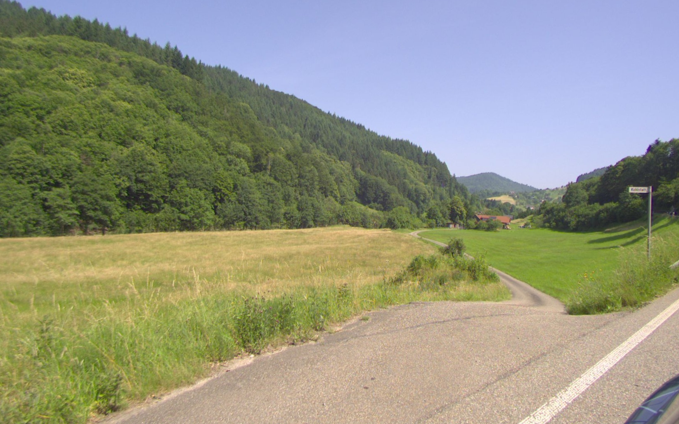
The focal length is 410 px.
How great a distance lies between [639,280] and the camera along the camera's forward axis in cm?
750

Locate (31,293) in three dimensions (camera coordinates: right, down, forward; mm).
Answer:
(-26221, 6623, 33930)

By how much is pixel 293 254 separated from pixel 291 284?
2305 centimetres

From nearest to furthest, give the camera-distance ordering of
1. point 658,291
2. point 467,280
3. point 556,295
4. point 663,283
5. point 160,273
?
point 658,291 → point 663,283 → point 556,295 → point 467,280 → point 160,273

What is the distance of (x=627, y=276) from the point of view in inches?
314

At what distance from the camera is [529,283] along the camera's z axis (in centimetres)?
4252

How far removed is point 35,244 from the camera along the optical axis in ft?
222

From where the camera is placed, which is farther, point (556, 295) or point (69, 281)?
point (69, 281)

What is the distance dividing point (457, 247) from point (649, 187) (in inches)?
2587

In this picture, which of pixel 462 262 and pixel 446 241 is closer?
pixel 462 262

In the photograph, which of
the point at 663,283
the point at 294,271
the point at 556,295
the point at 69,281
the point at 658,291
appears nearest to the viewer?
the point at 658,291

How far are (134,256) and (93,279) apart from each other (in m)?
24.2

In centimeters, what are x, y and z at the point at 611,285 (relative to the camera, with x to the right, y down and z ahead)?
(500, 130, 780)

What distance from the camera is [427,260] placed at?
4482cm

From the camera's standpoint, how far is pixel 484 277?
41.2 meters

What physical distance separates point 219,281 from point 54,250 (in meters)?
40.1

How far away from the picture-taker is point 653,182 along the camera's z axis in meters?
11.8

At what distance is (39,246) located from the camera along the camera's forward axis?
6767 cm

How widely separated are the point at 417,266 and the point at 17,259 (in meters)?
51.8

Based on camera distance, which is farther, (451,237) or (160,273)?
(451,237)

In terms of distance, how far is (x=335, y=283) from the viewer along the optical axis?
47.2 meters

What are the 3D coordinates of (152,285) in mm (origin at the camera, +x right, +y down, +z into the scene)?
(-18420, 6970, 39813)

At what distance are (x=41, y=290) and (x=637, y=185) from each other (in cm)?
4254
